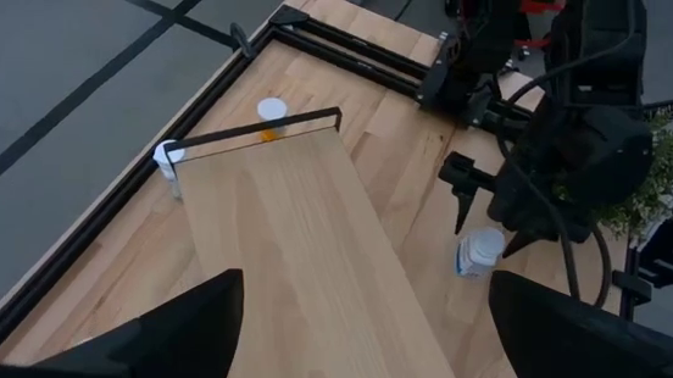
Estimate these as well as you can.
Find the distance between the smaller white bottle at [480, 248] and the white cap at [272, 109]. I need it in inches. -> 14 in
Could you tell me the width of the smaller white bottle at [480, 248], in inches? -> 2 in
